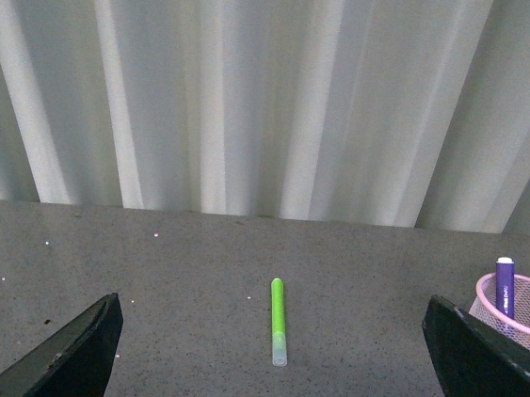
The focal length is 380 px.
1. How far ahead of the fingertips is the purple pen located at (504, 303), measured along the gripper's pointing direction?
About 22.0 centimeters.
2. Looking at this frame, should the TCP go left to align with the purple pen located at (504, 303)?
No
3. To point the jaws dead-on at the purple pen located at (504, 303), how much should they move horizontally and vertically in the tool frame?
Right 27.1 centimeters, down 18.9 centimeters.
